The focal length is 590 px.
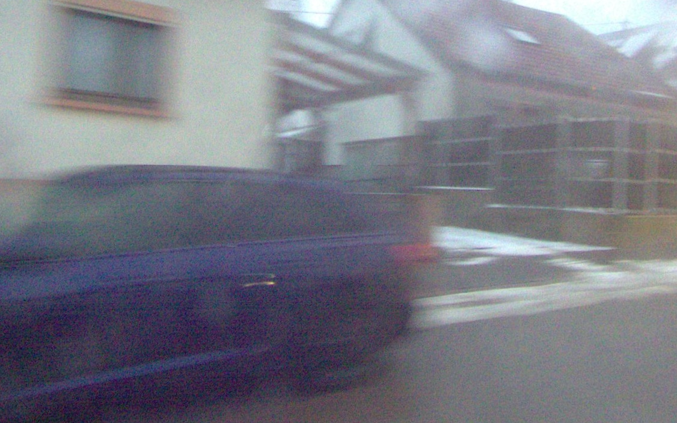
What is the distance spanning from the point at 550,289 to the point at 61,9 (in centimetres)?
691

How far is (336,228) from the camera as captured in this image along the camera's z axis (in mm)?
3943

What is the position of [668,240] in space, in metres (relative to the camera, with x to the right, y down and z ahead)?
(6.59, 0.52, 12.75)

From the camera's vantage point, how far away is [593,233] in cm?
1217

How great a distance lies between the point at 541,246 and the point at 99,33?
7.94m

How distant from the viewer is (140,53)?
7.64 m

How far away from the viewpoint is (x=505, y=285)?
308 inches

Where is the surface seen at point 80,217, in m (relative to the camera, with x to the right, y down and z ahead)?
(-1.33, 0.03, 2.94)

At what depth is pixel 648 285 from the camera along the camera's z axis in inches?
330

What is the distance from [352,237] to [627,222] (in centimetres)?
980

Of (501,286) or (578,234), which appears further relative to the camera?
(578,234)

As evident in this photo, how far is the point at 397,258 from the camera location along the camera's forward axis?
4.27m

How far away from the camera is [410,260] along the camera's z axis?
4.53 meters

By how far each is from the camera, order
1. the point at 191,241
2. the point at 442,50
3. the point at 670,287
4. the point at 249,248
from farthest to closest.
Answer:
1. the point at 442,50
2. the point at 670,287
3. the point at 249,248
4. the point at 191,241

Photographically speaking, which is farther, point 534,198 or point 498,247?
point 534,198

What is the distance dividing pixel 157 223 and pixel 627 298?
6.32 metres

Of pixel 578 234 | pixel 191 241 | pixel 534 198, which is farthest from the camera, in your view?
pixel 534 198

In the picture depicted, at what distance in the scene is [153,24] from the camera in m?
7.64

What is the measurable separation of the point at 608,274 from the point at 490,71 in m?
10.4

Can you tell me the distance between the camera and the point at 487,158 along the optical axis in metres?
14.5

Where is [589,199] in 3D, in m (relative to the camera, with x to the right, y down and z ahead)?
(4.96, -0.27, 12.42)

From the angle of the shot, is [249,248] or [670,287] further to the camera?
[670,287]

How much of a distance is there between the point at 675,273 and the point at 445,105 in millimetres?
8726
